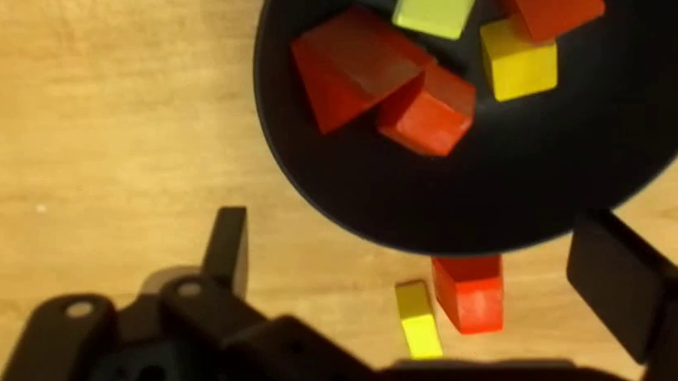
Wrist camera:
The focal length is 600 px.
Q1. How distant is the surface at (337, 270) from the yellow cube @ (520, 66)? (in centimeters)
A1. 16.1

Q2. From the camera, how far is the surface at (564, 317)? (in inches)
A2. 15.3

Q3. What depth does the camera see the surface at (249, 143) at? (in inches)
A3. 11.9

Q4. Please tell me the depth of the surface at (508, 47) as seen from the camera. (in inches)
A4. 10.0

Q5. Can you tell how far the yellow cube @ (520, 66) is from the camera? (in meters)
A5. 0.255

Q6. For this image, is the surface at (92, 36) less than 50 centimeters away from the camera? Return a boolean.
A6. True

